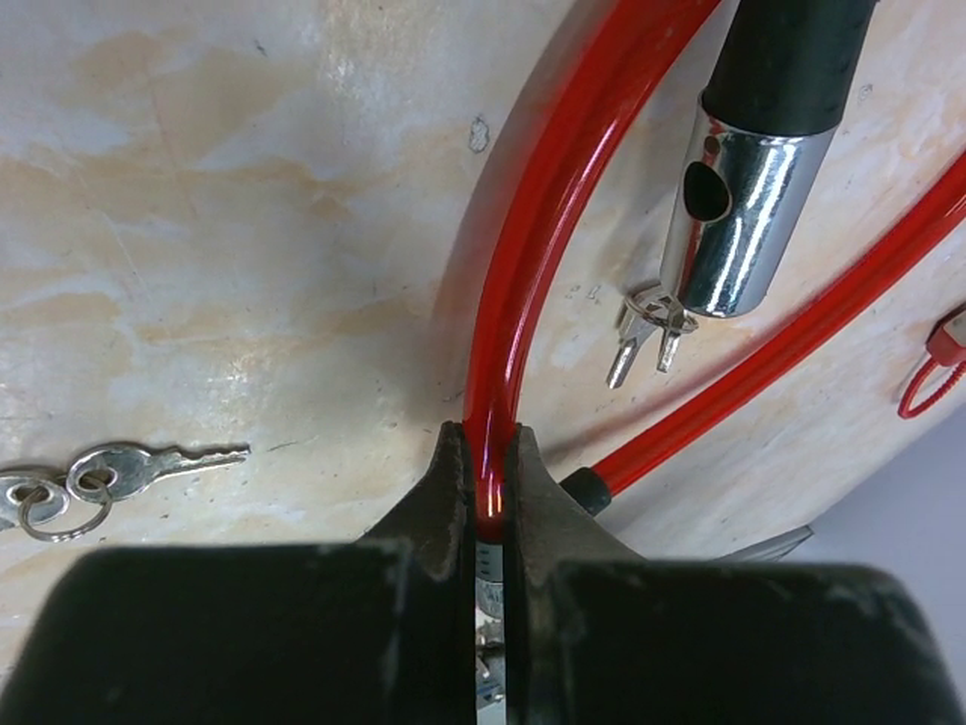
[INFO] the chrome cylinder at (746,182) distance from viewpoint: 10.7 cm.
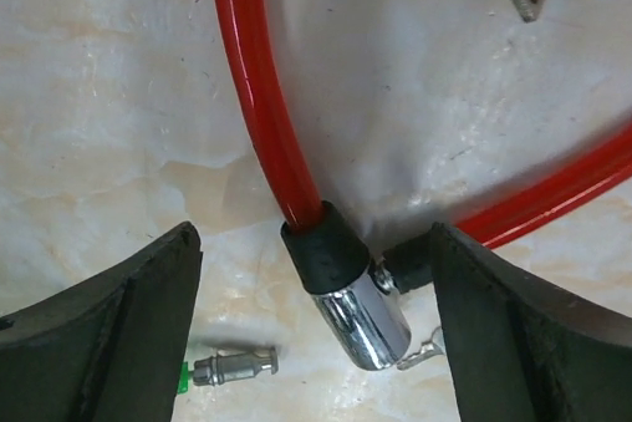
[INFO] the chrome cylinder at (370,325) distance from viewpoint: 16.1 cm.
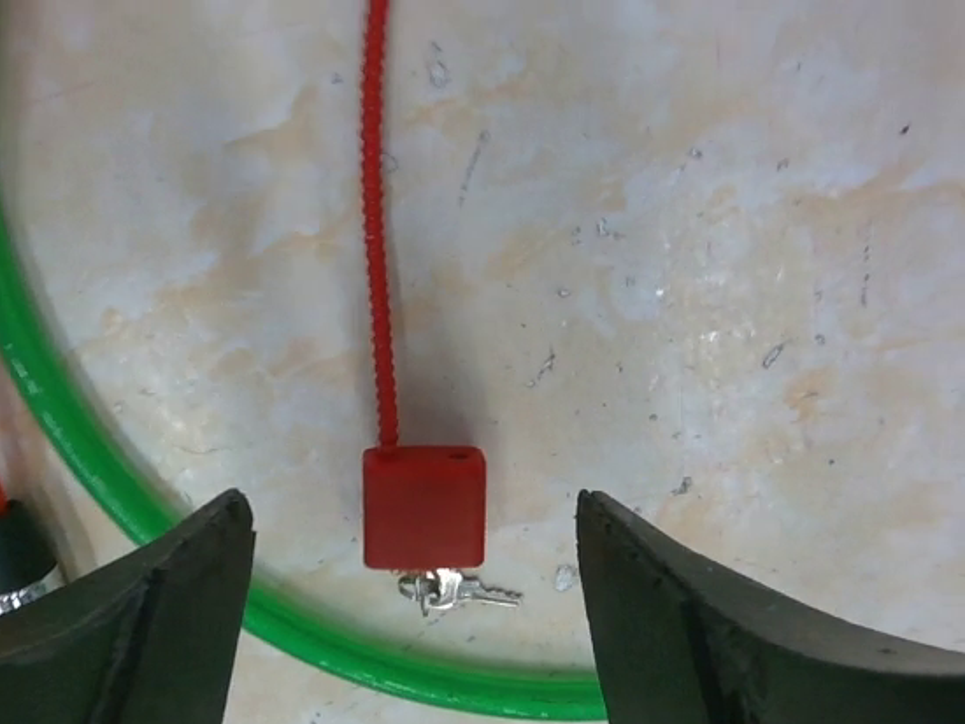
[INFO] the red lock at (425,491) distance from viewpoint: 18.0 cm.
